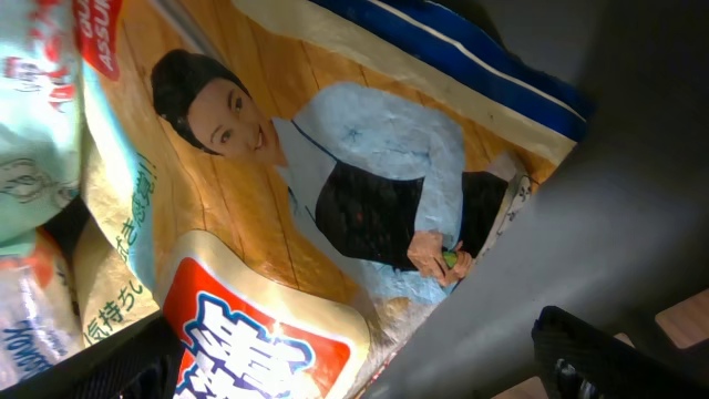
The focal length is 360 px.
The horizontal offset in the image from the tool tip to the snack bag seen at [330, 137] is 0.5 cm to the left.
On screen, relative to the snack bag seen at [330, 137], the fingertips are lower.
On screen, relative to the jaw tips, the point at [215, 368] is lower.
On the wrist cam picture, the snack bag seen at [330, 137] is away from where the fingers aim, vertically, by 4.9 cm up.
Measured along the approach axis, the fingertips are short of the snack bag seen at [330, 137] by 0.9 cm.
